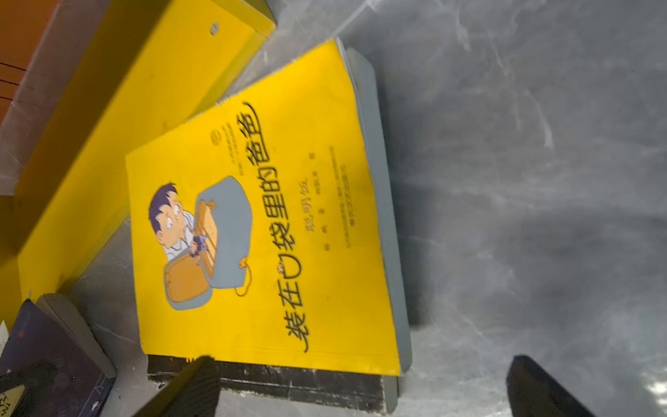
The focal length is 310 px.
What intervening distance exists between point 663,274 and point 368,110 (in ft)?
0.430

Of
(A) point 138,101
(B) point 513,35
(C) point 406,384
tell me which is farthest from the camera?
(A) point 138,101

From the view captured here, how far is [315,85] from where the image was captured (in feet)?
0.492

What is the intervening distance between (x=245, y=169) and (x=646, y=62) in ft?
0.632

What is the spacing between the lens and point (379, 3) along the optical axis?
178 millimetres

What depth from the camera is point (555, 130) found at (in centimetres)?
12.7

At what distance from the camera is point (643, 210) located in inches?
4.33

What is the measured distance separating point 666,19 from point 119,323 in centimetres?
44.5

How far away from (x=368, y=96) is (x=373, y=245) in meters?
0.068

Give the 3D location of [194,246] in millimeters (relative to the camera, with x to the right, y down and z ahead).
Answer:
(-90, 23, 219)

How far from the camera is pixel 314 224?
16.1 cm

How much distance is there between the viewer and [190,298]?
0.222 m

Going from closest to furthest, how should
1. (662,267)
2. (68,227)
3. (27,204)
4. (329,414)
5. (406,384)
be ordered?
(662,267)
(406,384)
(329,414)
(68,227)
(27,204)

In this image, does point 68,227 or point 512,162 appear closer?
point 512,162

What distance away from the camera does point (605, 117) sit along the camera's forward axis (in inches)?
4.59

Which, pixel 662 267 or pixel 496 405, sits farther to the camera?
pixel 496 405

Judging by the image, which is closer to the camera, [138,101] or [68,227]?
[138,101]

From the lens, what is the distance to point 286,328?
0.173 meters

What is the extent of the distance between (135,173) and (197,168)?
73 millimetres

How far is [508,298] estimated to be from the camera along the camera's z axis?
0.449 feet

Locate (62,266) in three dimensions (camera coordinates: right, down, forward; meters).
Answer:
(-0.307, 0.061, 0.394)

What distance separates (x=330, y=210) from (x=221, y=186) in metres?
0.084

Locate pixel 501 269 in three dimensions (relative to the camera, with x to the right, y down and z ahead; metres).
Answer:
(0.077, 0.026, 0.139)
